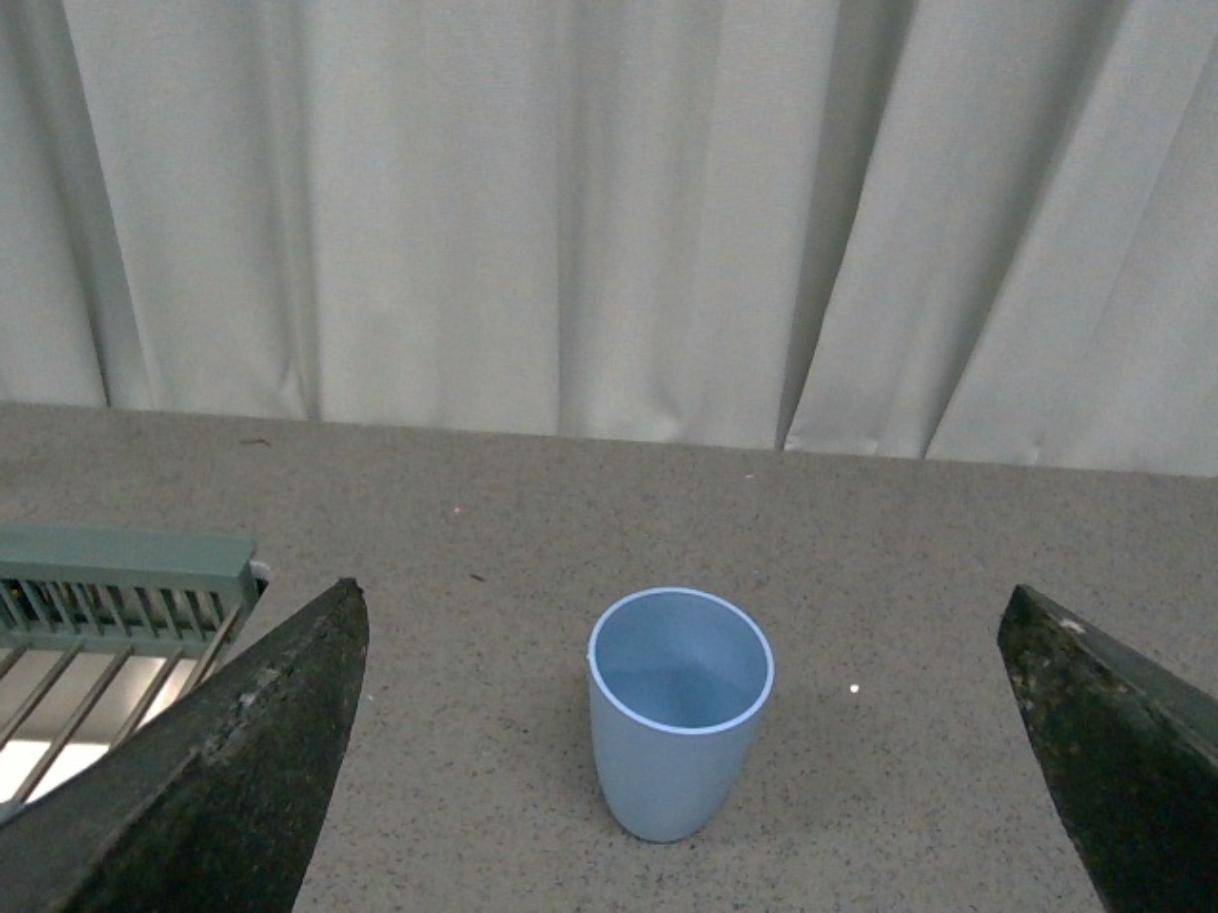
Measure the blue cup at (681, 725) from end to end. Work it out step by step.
Physical size ≈ 11.6 cm
Opposite edges: (681, 588), (681, 837)
Size in pixels = 837 − 588 = 249 px
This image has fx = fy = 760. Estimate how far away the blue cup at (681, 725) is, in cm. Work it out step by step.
Depth = focal length × physical size / size in pixels = 760 × 11.6 / 249 = 35.4 cm
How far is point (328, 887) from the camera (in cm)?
33.9
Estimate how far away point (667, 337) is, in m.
0.619
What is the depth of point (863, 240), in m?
0.549
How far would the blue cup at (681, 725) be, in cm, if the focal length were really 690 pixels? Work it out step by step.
Depth = focal length × physical size / size in pixels = 690 × 11.6 / 249 = 32.1 cm
